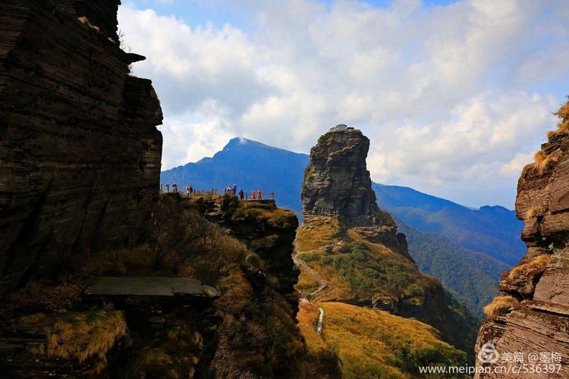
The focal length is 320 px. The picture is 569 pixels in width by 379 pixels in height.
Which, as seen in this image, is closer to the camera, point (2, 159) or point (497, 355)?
point (2, 159)

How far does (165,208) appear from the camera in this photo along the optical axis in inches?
1075

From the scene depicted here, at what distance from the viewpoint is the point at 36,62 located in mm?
9258

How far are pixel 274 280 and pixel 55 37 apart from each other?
2593cm

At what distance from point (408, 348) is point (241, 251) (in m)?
50.4

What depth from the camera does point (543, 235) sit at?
14.0 meters

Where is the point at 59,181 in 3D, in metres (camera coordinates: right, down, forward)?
(-7.61, -0.27, 10.90)

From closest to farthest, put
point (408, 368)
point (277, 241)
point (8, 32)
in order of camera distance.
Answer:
point (8, 32), point (277, 241), point (408, 368)

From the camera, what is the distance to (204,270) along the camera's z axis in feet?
63.2

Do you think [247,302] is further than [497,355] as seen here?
Yes

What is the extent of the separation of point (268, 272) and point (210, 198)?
1115 centimetres

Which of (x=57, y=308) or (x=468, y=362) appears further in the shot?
(x=468, y=362)

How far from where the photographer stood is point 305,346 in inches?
1131

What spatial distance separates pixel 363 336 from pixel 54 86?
6599cm

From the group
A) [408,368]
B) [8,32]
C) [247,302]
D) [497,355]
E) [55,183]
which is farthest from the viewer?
[408,368]

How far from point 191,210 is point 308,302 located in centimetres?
5596

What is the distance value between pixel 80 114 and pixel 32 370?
7.94 metres

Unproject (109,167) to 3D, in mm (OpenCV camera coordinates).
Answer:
(-7707, -986, 14203)

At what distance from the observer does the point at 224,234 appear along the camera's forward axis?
30797 mm

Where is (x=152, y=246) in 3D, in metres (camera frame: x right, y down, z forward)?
(-6.96, 3.03, 17.03)

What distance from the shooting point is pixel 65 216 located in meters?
11.7

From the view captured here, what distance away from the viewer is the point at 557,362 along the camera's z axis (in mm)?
10555

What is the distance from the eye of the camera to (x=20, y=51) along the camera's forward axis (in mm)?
8797
